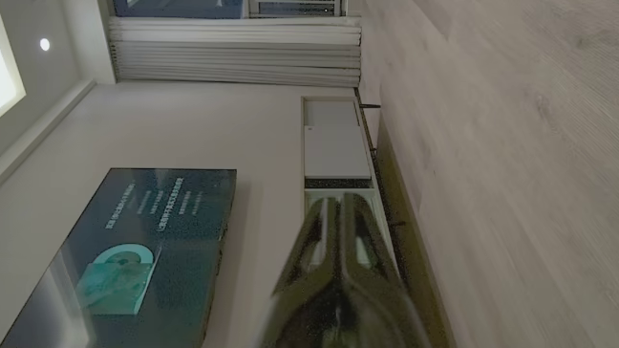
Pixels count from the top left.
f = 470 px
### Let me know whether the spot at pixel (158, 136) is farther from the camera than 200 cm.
yes

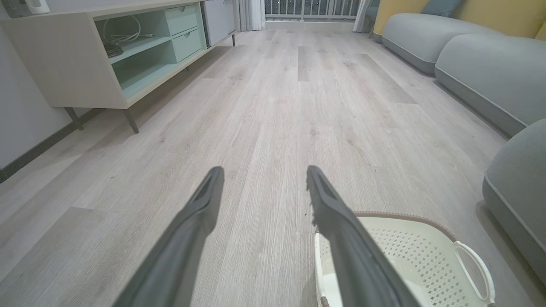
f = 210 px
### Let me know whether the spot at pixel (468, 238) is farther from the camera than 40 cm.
yes

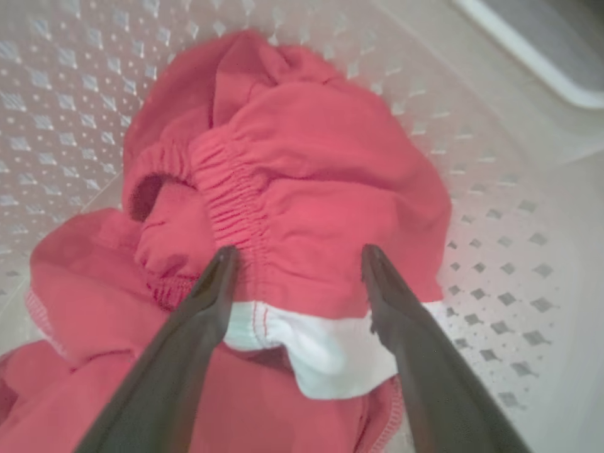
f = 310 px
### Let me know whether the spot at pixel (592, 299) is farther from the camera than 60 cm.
no

